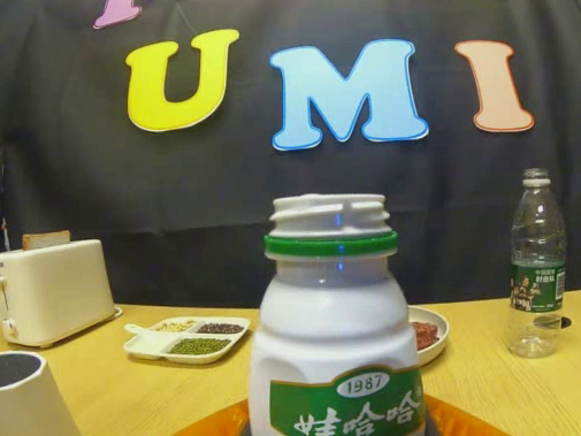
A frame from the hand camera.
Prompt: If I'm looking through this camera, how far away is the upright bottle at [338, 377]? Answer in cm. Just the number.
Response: 8.6

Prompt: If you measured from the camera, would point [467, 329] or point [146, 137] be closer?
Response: point [467, 329]

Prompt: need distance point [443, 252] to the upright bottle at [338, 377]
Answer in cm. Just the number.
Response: 72.4

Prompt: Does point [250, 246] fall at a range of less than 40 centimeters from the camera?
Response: no

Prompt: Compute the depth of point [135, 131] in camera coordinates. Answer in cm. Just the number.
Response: 88.7

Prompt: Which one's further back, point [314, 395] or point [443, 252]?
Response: point [443, 252]

